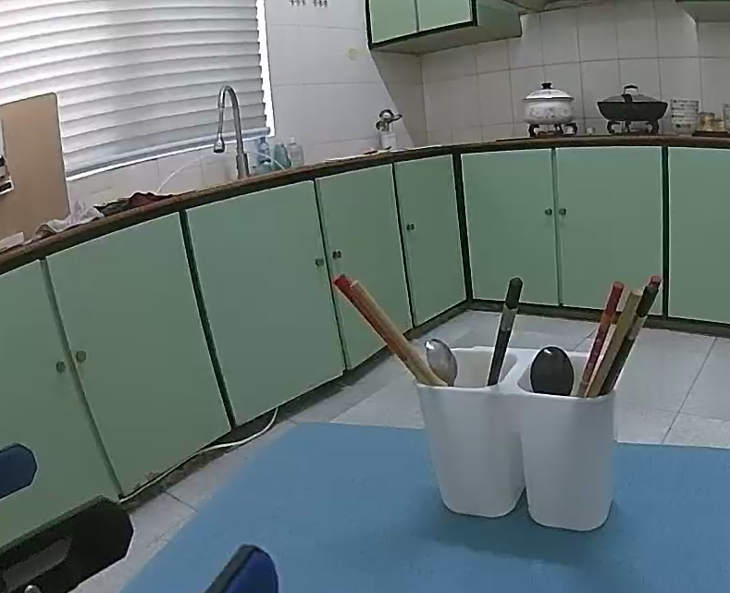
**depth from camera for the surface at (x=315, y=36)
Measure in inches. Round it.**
101 in

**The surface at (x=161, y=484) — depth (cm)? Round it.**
160 cm

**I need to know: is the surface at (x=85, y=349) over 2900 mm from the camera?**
No

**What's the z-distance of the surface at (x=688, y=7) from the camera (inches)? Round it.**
72 in

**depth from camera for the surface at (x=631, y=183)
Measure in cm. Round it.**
200 cm

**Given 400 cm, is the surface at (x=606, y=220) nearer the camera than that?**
Yes

